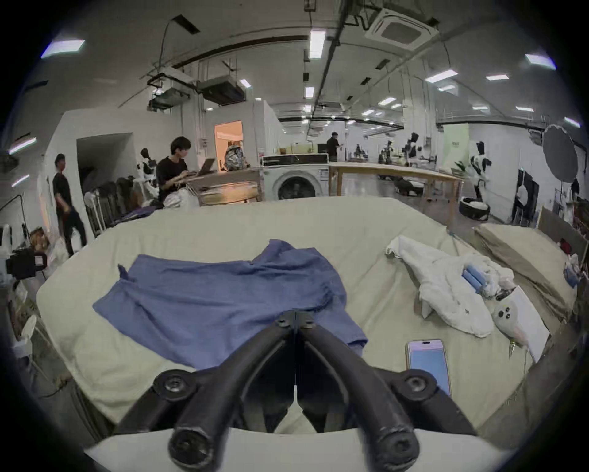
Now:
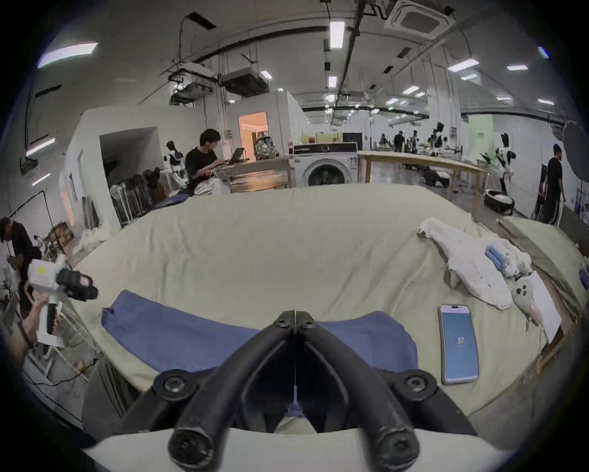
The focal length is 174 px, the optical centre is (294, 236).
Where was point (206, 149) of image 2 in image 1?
[177, 158]
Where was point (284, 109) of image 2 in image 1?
[260, 119]
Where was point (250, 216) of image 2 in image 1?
[211, 234]
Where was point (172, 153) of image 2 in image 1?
[146, 161]
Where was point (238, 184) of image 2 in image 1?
[211, 195]
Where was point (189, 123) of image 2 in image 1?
[165, 130]
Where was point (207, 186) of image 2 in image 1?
[176, 198]
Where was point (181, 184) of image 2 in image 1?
[154, 193]
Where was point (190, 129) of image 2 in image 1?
[165, 136]
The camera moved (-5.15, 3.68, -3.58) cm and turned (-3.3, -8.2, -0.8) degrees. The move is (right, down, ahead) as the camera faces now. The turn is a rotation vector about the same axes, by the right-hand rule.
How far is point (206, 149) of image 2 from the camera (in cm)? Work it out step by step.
Match in image 1: (177, 158)
Lens distortion: too large to triangulate
Estimated depth: about 175.0 cm
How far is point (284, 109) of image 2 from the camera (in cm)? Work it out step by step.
Match in image 1: (260, 119)
Lens distortion: too large to triangulate
Estimated depth: about 527.7 cm
